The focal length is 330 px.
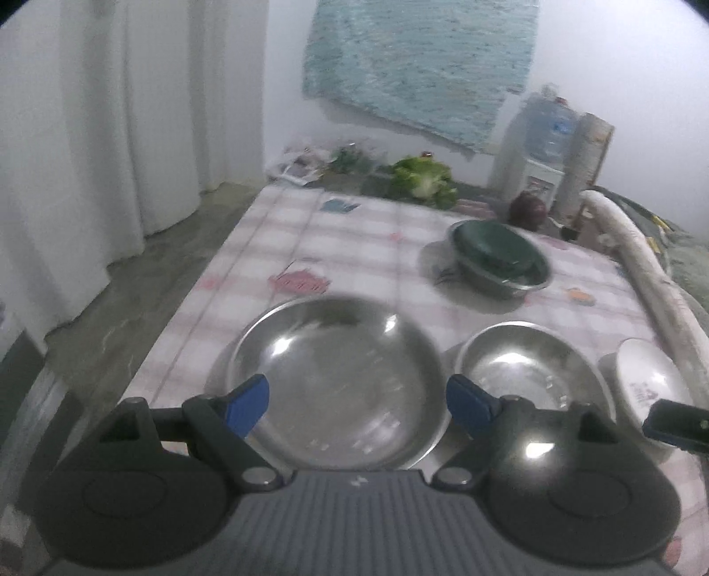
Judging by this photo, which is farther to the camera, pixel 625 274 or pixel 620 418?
pixel 625 274

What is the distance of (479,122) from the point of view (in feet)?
5.821

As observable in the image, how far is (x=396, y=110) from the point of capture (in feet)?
5.966

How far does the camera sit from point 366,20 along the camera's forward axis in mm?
1451

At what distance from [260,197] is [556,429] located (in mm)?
593

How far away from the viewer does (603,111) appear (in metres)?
1.417

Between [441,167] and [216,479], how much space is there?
30.96 inches

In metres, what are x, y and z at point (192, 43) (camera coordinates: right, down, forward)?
(-0.755, -1.189, 1.021)

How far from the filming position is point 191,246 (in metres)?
1.248

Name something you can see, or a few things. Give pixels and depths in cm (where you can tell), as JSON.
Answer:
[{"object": "green bowl", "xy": [496, 252], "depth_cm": 42.1}, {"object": "counter", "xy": [355, 248], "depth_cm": 48.2}, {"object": "steel bowl", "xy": [532, 372], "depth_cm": 34.0}, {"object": "white plate", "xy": [643, 376]}, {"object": "big steel plate", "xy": [337, 381], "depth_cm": 31.0}]

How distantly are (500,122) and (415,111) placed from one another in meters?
0.559

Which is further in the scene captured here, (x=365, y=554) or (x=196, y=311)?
(x=196, y=311)

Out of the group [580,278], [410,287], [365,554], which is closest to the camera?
[365,554]

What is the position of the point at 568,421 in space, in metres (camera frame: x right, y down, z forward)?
(0.061, 0.034, 0.077)

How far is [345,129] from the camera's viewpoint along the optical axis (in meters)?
1.973

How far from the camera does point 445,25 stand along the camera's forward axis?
1397mm

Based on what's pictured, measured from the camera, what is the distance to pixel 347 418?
282 millimetres

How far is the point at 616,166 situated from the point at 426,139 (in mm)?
1361
